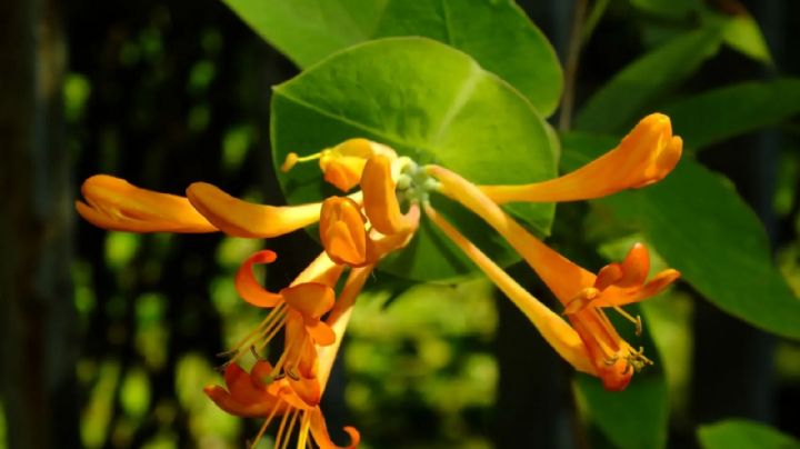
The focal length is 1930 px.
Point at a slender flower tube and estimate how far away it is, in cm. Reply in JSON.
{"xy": [573, 283], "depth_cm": 26.5}
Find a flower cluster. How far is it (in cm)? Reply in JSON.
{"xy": [383, 235], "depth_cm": 26.0}
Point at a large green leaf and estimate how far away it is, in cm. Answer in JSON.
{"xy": [420, 129], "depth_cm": 28.6}
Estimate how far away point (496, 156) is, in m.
0.286
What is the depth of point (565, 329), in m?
0.263
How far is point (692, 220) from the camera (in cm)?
30.8
